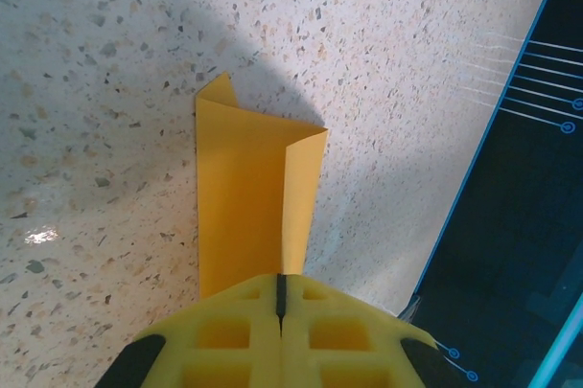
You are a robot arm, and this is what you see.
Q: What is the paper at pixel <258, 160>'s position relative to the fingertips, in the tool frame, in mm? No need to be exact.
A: left: 9 millimetres, up: 7 millimetres, forward: 59 millimetres
